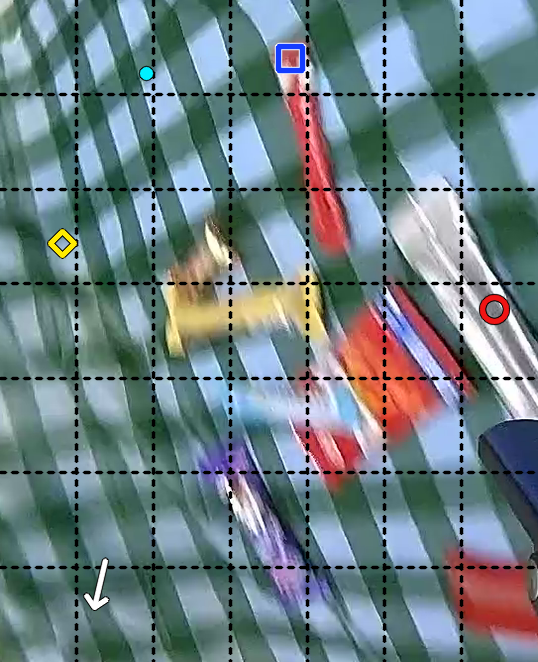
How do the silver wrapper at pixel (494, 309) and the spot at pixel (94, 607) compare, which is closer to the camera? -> silver wrapper at pixel (494, 309)
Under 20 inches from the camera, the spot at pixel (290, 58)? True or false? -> true
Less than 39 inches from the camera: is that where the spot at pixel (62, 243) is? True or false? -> true
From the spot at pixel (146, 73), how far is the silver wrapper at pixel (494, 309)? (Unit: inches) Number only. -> 10.5
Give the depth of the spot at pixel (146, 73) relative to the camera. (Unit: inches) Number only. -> 17.2
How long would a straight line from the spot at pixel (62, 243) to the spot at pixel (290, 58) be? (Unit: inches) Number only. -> 10.9
